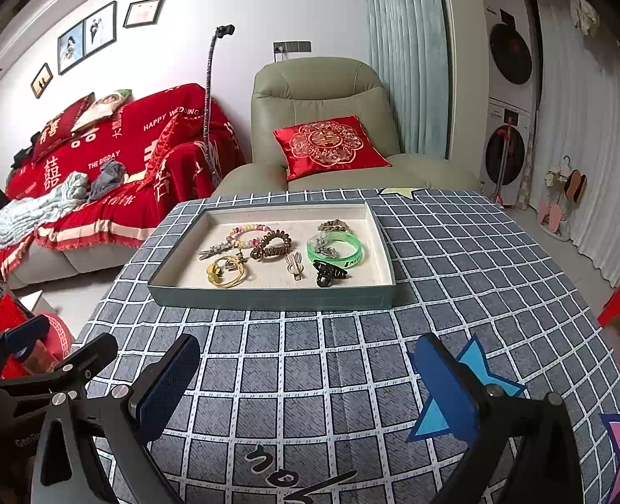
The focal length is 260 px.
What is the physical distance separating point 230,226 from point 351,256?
0.23 metres

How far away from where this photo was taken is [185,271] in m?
0.34

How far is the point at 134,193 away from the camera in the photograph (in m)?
0.97

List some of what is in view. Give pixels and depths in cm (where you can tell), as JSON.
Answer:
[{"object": "small clip", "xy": [293, 266], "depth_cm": 33.0}, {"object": "brown coil tie", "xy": [271, 245]}, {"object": "silver clip", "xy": [215, 250], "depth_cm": 36.2}, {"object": "tray", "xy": [271, 301], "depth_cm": 26.3}, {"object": "yellow tie", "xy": [226, 272]}, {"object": "green bangle", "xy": [338, 252]}]

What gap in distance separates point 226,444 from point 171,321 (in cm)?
16.4

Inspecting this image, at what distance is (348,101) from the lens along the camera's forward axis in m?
1.18

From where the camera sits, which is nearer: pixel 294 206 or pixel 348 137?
pixel 294 206

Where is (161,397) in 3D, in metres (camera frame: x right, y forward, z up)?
(-0.047, 0.062, -0.046)

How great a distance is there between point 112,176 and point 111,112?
47.6 centimetres

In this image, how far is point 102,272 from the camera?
1253mm

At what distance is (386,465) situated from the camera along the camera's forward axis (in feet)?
0.44

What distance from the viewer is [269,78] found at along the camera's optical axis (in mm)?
1122

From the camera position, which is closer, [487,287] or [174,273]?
[487,287]

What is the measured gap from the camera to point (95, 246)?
0.94 m

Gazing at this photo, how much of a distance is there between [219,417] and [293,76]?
1425 mm

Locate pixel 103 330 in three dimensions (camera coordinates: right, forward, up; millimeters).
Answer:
(-275, 246, -101)

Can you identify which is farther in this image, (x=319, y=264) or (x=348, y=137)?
(x=348, y=137)

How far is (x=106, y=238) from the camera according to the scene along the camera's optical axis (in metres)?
0.91
